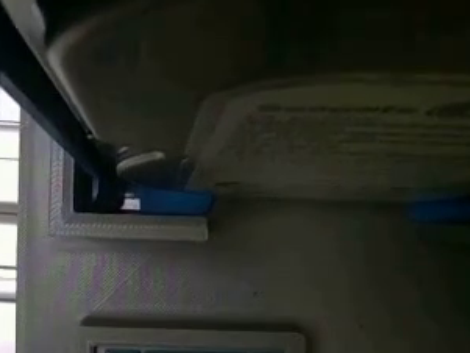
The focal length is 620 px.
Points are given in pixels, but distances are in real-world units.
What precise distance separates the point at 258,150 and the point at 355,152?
12mm

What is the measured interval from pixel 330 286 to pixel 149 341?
50 mm

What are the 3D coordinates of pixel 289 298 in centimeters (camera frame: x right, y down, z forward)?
(1.4, 3.3, 16.4)

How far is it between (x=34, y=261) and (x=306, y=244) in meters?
0.07

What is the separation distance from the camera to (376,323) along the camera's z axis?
0.547ft

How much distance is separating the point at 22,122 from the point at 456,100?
131 mm

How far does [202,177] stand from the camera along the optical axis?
113 millimetres

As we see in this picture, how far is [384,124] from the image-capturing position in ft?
0.21

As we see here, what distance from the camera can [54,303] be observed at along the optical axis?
0.16m

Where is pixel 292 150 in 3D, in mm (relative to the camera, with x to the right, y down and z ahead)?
(7, -3, 82)

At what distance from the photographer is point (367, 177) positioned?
11.0 centimetres

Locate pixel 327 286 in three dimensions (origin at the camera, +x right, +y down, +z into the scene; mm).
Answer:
(24, 29, 166)

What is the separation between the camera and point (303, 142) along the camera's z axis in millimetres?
75

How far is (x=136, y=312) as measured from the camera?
0.16 meters

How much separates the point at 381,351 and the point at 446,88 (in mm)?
129

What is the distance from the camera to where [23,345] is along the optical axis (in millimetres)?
155

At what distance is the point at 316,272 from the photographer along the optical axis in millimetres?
165
